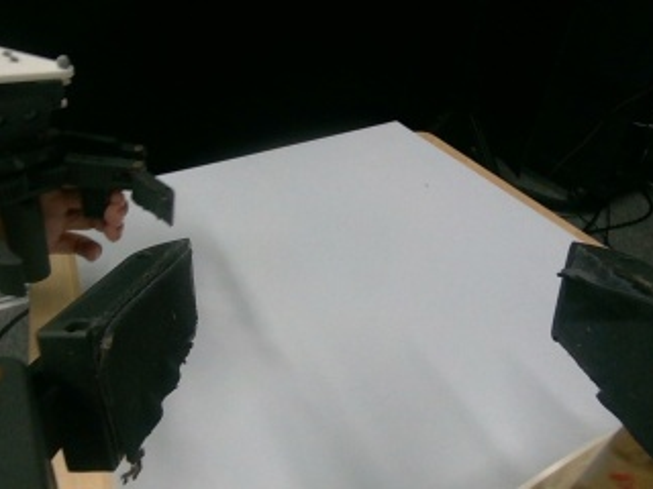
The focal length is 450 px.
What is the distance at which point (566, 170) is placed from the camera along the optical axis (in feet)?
5.151

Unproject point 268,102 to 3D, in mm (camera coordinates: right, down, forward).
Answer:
(-156, -381, 1191)

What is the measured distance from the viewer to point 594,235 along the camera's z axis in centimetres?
154.2

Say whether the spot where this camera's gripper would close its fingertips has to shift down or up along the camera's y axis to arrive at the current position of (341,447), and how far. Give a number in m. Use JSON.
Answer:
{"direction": "down", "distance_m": 0.137}

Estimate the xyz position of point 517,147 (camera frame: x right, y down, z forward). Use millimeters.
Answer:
(710, -361, 1639)

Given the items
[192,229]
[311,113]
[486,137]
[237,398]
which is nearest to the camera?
[237,398]

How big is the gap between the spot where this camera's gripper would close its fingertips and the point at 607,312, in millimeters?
53

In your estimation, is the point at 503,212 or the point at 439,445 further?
the point at 503,212

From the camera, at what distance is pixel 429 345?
38.1 cm

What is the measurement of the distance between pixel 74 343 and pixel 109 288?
1.4cm

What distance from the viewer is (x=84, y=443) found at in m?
0.064

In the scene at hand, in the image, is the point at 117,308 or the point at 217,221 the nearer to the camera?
the point at 117,308

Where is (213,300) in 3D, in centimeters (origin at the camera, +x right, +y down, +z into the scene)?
(-10.7, 5.3, 42.1)

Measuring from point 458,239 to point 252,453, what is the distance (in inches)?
12.22

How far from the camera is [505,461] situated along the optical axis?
0.997 feet

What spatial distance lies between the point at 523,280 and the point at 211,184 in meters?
0.390

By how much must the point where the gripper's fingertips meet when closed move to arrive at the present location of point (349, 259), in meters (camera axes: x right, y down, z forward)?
(0.015, 0.010, 0.354)

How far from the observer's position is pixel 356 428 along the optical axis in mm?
323

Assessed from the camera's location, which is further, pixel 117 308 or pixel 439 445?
pixel 439 445

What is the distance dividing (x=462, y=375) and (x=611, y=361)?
29.8 cm

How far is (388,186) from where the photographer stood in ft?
1.898

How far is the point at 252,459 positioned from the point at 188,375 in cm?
9.0

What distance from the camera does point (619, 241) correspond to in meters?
1.530

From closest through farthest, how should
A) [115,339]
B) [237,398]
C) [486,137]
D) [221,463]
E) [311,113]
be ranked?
[115,339], [221,463], [237,398], [311,113], [486,137]

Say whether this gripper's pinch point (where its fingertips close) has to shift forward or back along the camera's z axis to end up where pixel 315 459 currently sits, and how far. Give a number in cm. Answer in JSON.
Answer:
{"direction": "forward", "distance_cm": 19.3}

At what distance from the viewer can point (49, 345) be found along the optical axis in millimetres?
59

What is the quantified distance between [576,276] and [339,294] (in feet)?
1.133
